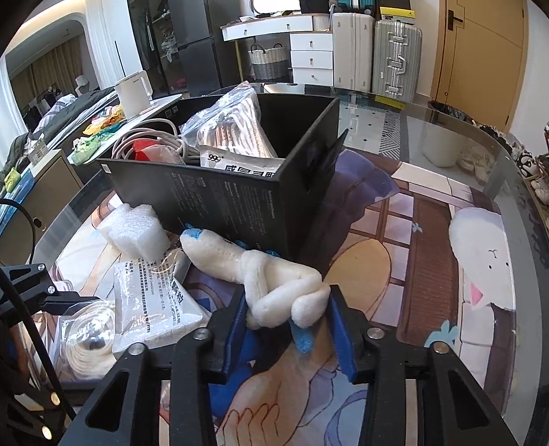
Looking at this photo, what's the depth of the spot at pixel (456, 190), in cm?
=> 17.6
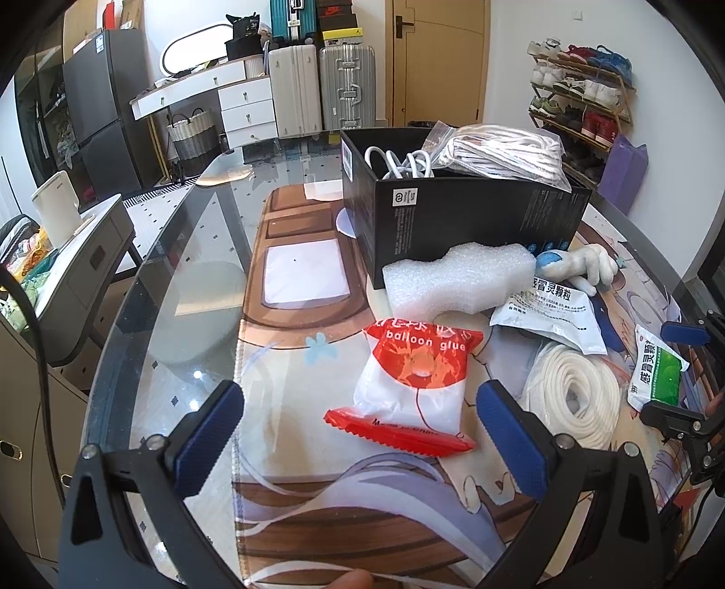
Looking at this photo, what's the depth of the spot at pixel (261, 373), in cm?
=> 13.8
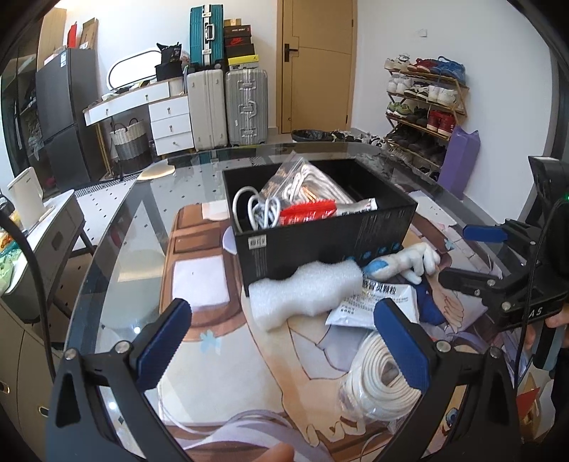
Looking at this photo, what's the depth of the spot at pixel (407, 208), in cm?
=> 18.4
